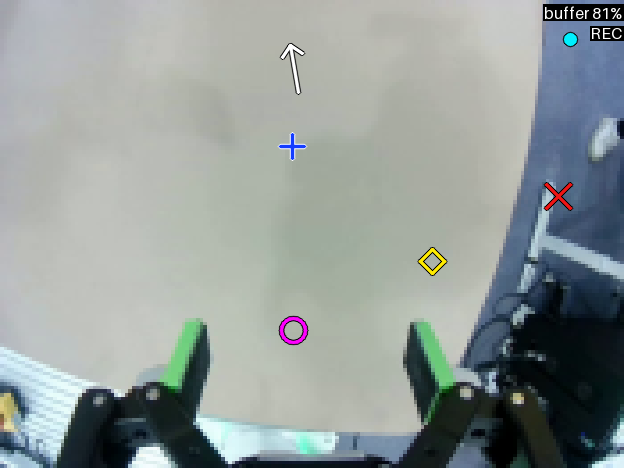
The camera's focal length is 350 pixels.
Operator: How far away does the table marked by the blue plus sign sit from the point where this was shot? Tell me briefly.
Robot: About 29.6 cm from the camera.
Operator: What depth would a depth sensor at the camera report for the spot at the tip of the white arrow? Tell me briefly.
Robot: Roughly 27.6 cm.
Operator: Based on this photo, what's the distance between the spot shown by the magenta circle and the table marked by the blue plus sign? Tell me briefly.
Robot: 17.2 cm
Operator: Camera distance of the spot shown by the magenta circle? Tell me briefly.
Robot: 33.4 cm, roughly.
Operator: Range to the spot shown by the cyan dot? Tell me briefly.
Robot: 117.9 cm, roughly.
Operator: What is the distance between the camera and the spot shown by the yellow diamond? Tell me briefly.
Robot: Close to 33.7 cm.
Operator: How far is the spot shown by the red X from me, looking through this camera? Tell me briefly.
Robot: Roughly 133.9 cm.
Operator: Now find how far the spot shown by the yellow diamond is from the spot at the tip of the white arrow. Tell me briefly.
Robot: roughly 24.5 cm
